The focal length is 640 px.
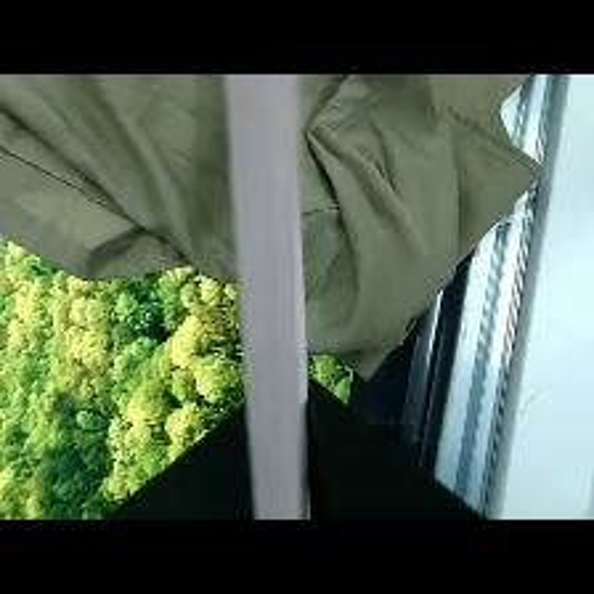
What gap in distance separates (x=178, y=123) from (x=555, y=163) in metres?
0.241

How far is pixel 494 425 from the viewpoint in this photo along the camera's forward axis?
0.396 meters

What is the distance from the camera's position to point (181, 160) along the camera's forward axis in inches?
14.49

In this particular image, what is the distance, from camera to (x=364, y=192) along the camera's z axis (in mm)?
362

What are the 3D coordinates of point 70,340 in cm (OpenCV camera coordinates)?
(-12.8, 2.1, 39.5)

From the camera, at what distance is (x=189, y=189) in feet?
1.209

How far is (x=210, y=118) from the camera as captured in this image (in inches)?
14.58

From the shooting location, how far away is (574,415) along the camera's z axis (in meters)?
0.401

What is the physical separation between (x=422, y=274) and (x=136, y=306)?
0.170 metres

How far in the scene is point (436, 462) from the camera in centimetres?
39.1

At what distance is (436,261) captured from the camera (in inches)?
14.26

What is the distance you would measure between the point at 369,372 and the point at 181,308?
0.119 m

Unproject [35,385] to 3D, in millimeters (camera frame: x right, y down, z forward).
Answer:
(-150, 49, 396)

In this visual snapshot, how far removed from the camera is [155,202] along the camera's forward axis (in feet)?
1.203

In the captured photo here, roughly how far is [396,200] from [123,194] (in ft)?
0.511

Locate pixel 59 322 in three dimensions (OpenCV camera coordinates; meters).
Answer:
(-0.135, 0.009, 0.394)

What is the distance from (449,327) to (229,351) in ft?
0.455

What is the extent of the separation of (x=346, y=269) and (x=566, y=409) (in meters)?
0.177
